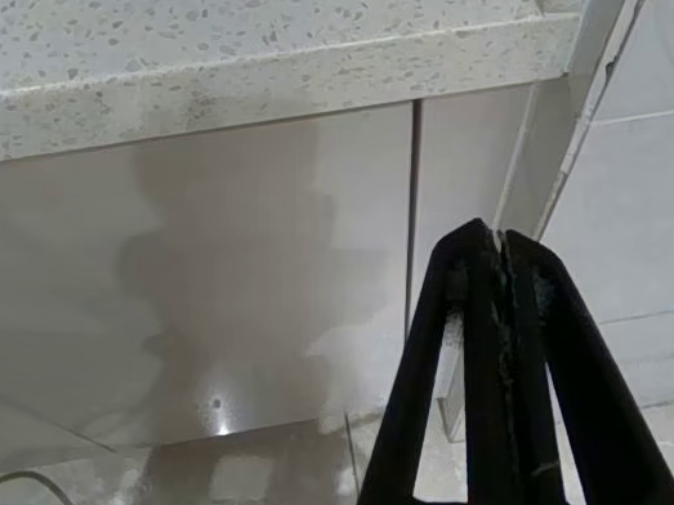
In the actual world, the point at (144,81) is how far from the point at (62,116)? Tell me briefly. Taking depth into account, the point at (144,81) and the point at (62,116) are 36 mm apart.
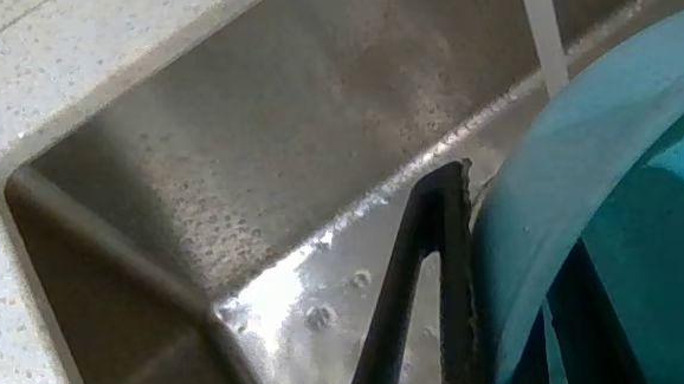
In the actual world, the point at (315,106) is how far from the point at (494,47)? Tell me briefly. Taking depth into account, the point at (315,106) and the point at (494,47) are 137 mm apart.
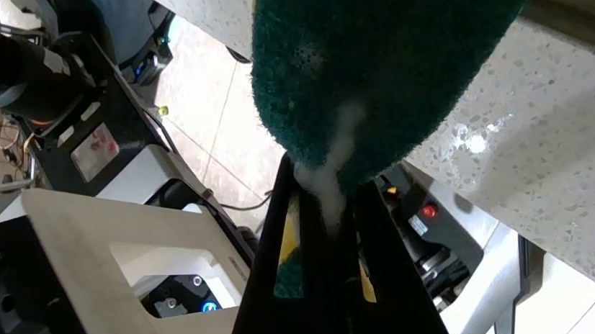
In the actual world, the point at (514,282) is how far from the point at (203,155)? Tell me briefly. Taking depth into account, the point at (514,282) and the point at (203,155) are 1190 mm apart.
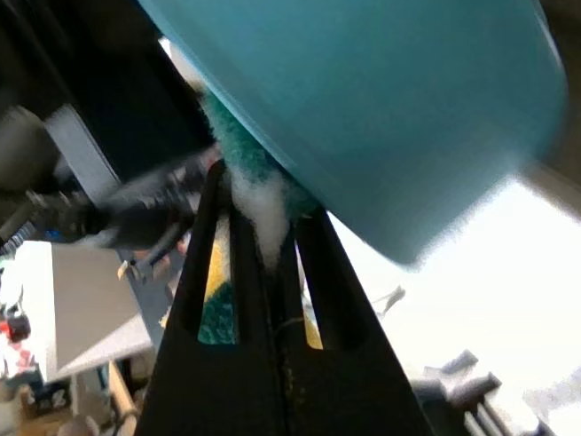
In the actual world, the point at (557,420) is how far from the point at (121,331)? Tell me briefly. Taking depth into account, the point at (557,420) and the point at (121,331) are 1593 mm apart.
